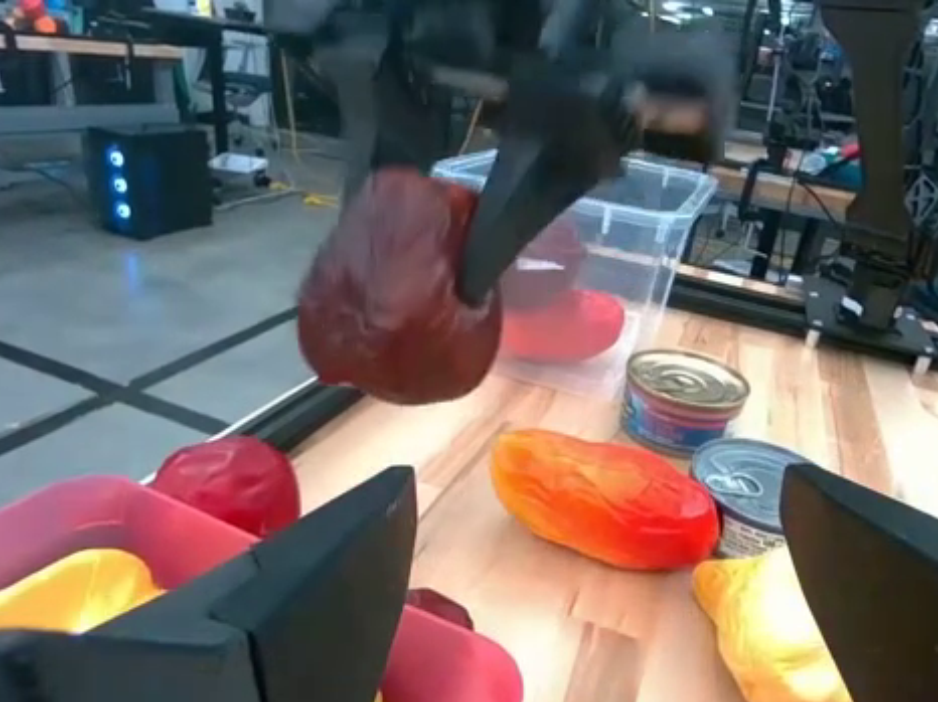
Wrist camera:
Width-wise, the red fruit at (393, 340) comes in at 6.5 centimetres.
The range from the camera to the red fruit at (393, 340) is 21.2 centimetres.
